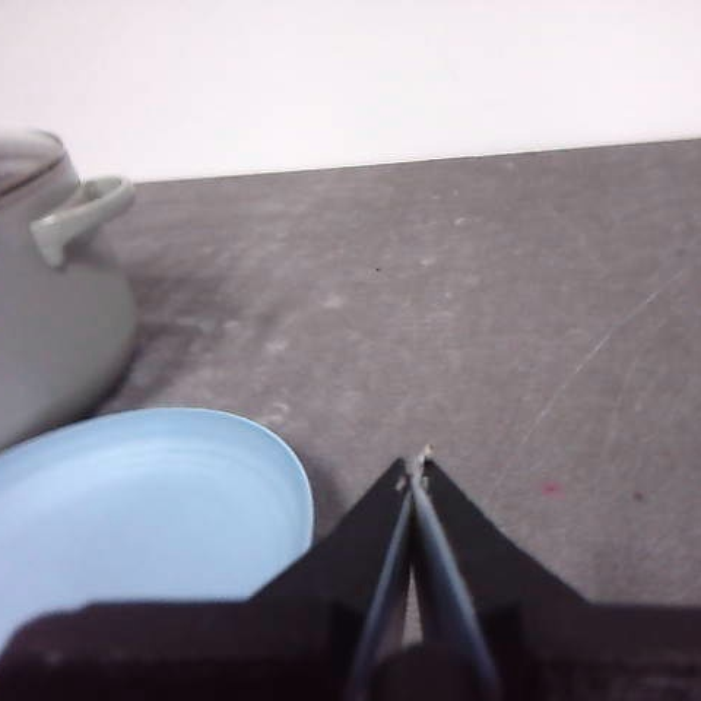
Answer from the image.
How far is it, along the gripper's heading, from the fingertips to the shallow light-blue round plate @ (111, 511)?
15.3 cm

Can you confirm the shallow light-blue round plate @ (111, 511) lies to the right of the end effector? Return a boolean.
false

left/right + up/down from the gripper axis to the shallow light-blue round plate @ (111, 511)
left by 14.4 cm, then down by 11.6 cm

